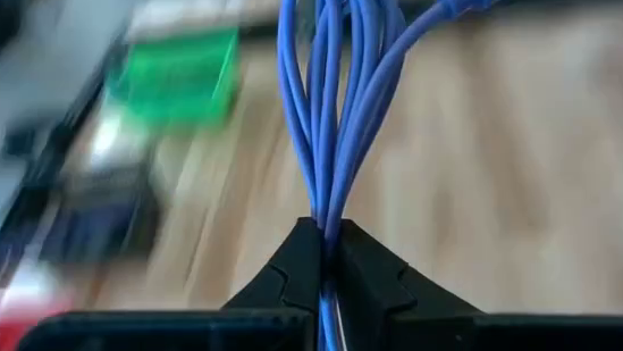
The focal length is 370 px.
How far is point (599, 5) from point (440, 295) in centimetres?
55.3

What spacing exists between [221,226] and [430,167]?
213 mm

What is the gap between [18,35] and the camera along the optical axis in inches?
114.78

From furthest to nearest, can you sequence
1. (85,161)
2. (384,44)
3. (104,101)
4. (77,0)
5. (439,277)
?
1. (77,0)
2. (104,101)
3. (85,161)
4. (439,277)
5. (384,44)

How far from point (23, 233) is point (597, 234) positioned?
517 millimetres

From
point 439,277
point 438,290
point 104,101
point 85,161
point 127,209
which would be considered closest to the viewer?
point 438,290

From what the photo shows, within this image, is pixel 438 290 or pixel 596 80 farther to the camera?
pixel 596 80

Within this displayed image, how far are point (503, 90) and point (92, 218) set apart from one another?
0.453 meters

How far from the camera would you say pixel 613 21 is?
0.434 m

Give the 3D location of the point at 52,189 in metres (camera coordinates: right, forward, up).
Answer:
(-0.290, 0.394, -0.015)

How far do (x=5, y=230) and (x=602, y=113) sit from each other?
1.955 feet

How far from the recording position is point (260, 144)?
0.424 m

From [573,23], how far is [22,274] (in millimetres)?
661

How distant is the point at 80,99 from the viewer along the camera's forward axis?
53.1 centimetres

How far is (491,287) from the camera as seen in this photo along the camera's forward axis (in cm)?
28.4

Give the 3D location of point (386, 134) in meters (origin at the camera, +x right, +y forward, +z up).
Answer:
(0.079, 0.398, 0.044)

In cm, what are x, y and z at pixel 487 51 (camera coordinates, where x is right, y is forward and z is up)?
(20.8, 44.4, 14.6)

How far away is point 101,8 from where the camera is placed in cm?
289.3

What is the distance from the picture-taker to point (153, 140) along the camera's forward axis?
46.4cm

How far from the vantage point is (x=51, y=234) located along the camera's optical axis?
344 millimetres

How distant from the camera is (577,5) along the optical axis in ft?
1.519

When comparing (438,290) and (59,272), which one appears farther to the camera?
(59,272)

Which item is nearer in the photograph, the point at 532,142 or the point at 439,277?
the point at 439,277
